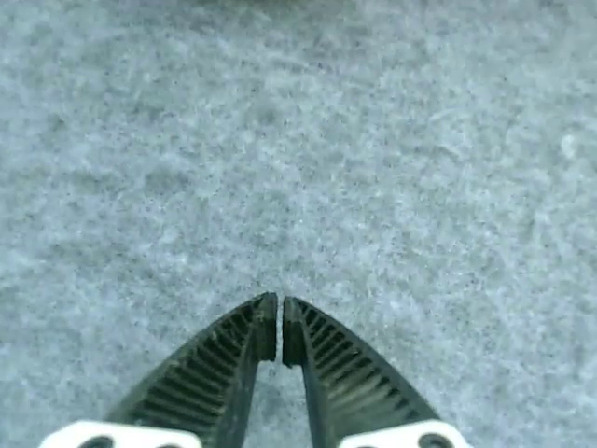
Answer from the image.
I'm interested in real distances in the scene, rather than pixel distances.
As the crow flies, the spot at pixel [524, 363] to the spot at pixel [429, 369] is 0.031 m.
By my estimate, the spot at pixel [539, 144] is 0.156 m from the camera.
Between the spot at pixel [332, 320] and the spot at pixel [539, 144], the distance is 0.107 m.
Between the spot at pixel [540, 305] and the spot at pixel [468, 230], the distance is 0.034 m.
Looking at the spot at pixel [332, 320] and the spot at pixel [246, 287], what sits nearer the lens is the spot at pixel [332, 320].
The estimated depth of the spot at pixel [540, 305] from the camera is 0.142 m.
The spot at pixel [468, 230] is at a depth of 0.148 m.
In camera coordinates, the spot at pixel [429, 369] has a depth of 0.137 m.
